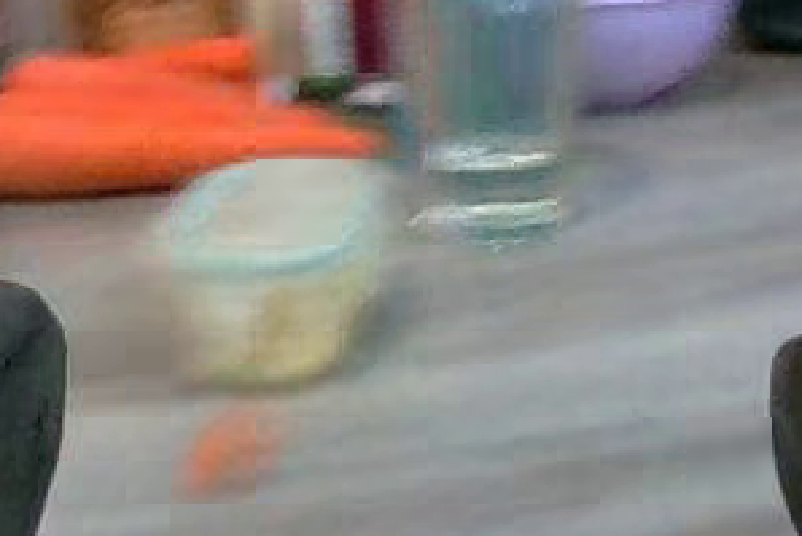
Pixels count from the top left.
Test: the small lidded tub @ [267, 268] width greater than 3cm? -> Yes.
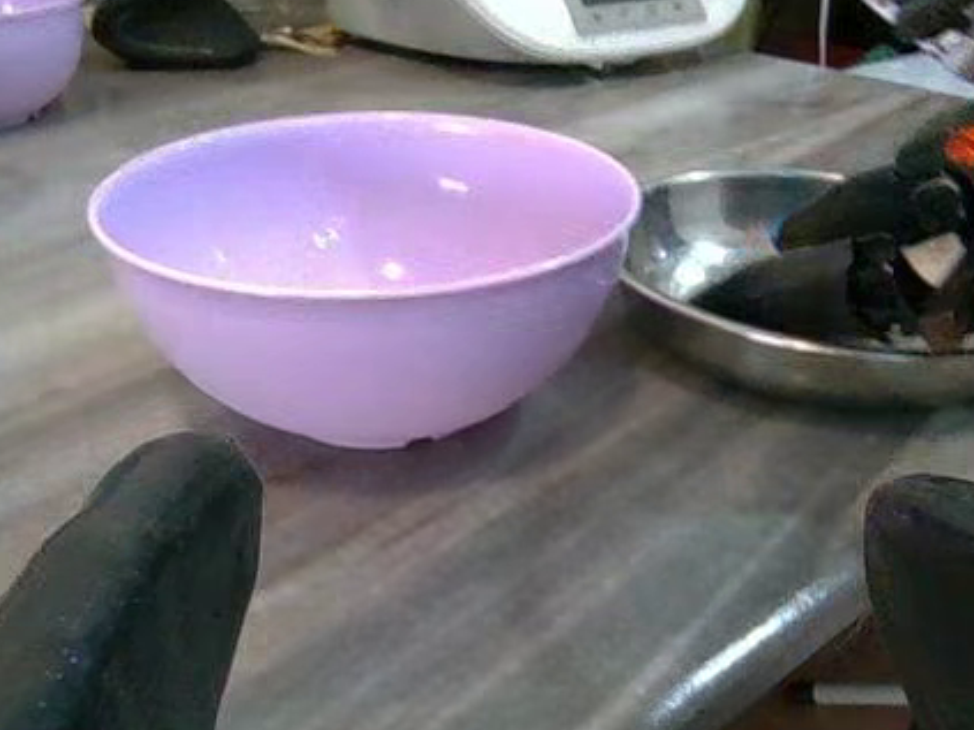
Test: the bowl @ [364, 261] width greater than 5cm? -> Yes.
